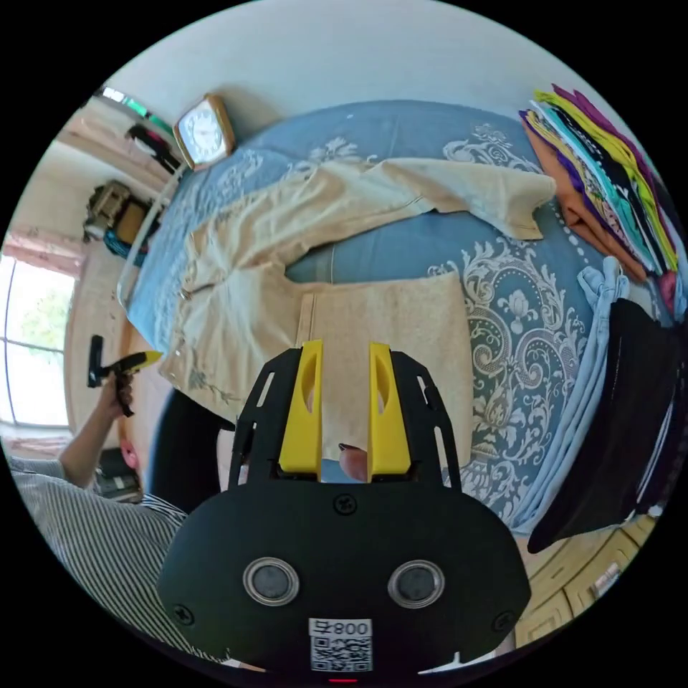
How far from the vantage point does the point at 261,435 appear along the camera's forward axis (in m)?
0.066

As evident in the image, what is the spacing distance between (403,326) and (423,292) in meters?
0.057

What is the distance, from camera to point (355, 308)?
291 mm

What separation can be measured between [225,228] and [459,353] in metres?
0.608

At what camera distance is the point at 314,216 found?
33.3 centimetres

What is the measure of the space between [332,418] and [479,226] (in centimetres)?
37.8

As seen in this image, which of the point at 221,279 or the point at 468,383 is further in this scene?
the point at 221,279

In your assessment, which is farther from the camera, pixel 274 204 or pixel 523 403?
pixel 274 204

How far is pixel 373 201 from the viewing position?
1.005ft

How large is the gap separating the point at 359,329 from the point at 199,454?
0.517 meters

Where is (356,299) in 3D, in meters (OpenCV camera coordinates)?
(0.015, -0.076, 0.293)

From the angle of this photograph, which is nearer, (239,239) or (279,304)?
(279,304)

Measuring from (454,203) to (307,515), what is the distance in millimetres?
390

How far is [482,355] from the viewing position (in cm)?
23.3

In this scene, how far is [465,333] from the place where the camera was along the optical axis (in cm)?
23.9

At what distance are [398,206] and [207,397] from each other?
51.1 cm

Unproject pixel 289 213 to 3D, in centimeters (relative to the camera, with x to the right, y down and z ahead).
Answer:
(-12.0, -28.7, 35.7)

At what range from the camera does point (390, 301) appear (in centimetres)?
27.9

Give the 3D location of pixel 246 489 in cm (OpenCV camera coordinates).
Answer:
(-2.9, 4.0, 4.6)

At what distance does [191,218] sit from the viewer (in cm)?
53.9

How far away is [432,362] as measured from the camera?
0.821 ft
